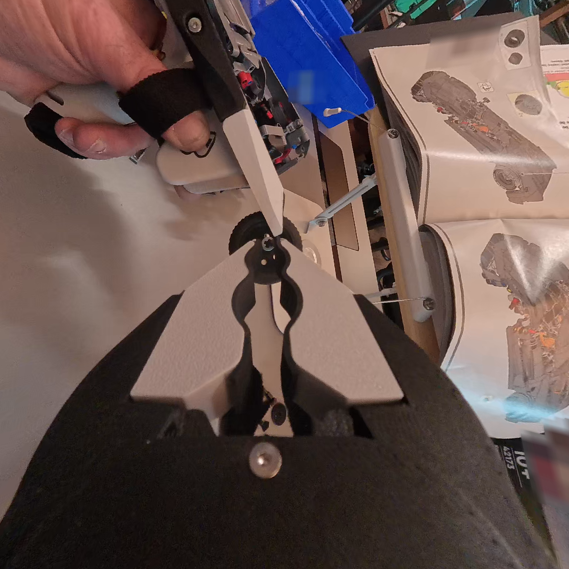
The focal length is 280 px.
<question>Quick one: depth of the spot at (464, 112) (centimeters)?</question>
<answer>31.3 cm.</answer>
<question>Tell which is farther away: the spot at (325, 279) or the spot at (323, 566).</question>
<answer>The spot at (325, 279).</answer>
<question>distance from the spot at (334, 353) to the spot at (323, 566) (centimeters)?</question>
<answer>4.1 cm.</answer>
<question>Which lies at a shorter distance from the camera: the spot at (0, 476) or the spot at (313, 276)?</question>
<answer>The spot at (313, 276).</answer>
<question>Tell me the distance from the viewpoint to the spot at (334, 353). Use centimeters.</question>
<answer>7.6 cm.</answer>
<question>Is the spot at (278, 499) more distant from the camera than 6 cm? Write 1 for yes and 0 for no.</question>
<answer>0</answer>
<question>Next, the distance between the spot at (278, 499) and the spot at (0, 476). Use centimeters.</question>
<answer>21.9 cm.</answer>
